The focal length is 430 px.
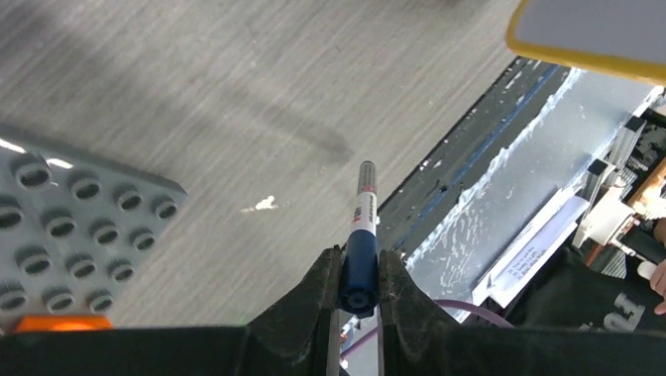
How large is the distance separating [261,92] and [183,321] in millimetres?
138

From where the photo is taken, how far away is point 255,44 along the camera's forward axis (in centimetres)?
17.2

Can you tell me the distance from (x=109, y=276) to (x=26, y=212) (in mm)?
45

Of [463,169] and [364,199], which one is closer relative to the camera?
[364,199]

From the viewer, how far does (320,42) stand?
0.193 meters

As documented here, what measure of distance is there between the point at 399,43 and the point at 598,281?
1091mm

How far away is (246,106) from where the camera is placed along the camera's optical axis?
18.6 cm

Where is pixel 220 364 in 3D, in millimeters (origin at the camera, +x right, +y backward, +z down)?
(-9, -35, 15)

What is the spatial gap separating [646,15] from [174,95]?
0.590 feet

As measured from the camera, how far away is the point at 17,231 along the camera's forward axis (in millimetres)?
142

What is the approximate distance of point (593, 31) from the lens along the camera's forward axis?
0.591 ft

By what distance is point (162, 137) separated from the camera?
16.9cm

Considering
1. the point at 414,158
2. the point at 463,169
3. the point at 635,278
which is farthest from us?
the point at 635,278

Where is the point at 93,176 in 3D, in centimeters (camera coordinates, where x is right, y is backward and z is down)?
(-8.0, -14.9, -0.4)

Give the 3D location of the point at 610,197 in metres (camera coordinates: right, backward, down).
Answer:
(0.663, -0.974, 0.022)

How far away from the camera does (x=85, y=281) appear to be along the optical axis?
0.561 ft

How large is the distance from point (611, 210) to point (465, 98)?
873mm

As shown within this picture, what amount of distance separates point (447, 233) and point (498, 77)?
173 mm

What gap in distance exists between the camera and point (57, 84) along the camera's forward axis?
0.136 metres

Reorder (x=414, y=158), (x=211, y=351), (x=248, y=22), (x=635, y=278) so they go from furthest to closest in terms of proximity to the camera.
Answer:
(x=635, y=278), (x=414, y=158), (x=248, y=22), (x=211, y=351)

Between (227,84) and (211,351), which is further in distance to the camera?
(227,84)

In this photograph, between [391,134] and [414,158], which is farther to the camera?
[414,158]

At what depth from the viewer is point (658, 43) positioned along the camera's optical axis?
0.477ft
